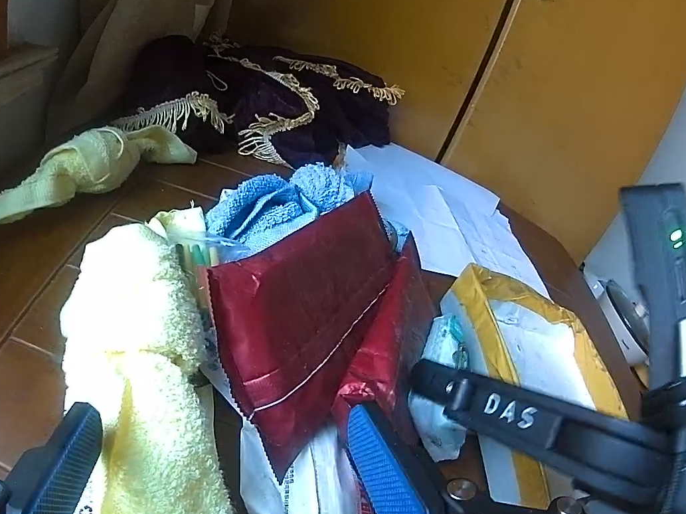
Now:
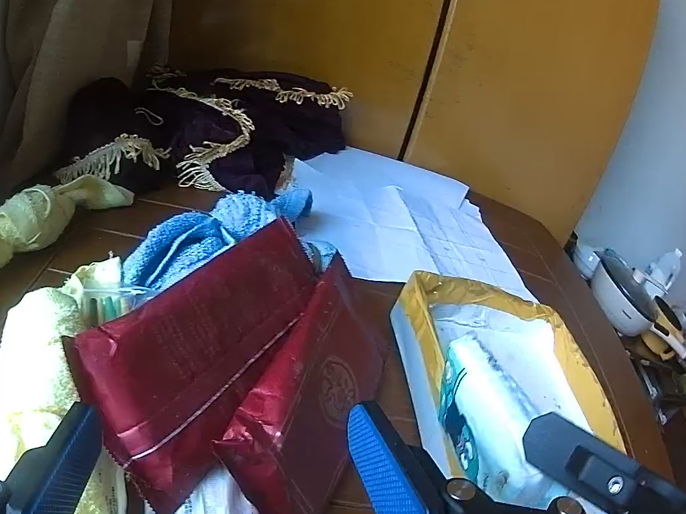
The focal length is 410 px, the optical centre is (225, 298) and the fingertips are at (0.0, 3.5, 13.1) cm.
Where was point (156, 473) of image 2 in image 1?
[277, 427]
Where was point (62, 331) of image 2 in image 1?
[166, 267]
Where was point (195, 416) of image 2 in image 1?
[318, 368]
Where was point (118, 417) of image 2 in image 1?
[250, 362]
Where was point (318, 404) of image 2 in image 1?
[407, 372]
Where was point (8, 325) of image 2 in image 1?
[84, 261]
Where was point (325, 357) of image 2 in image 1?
[411, 328]
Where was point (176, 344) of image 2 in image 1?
[304, 293]
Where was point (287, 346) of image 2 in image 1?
[384, 313]
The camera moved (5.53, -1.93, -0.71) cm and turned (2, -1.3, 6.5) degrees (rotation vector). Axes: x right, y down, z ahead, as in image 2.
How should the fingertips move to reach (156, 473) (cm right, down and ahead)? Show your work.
Match in image 1: (277, 427)
Lens distortion: noticeable, but triangulation still works here
Without the rotation = (277, 427) rotated by (-2, 1.3, -6.5) degrees = (302, 436)
Disparity in x = 302 − 156 = 146 px
Pixels from centre = 302 − 225 = 77 px
Depth = (focal length × move right − pixels from centre × move ahead) / disparity = (410 × 5.53 − 77 × (-0.71)) / 146 = (2267.3 − (-54.67)) / 146 = 2321.97 / 146 = 15.9 cm
Right of the camera ≈ -2.9 cm
Down from the camera ≈ 7.3 cm
Offset = (right, down, depth) − fingertips = (-2.9, 7.3, 15.9) − (0.0, 3.5, 13.1) = (-2.9, 3.8, 2.8) cm
If I closed now, would that point be between the fingertips? no
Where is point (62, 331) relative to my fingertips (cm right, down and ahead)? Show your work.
Match in image 1: (166, 267)
Lens distortion: too large to triangulate
Depth ≈ 18.4 cm
Right of the camera ≈ -7.8 cm
Down from the camera ≈ 1.5 cm
Offset = (right, down, depth) − fingertips = (-7.8, 1.5, 18.4) − (0.0, 3.5, 13.1) = (-7.8, -2.0, 5.3) cm
If I closed now, would that point be between the fingertips? no
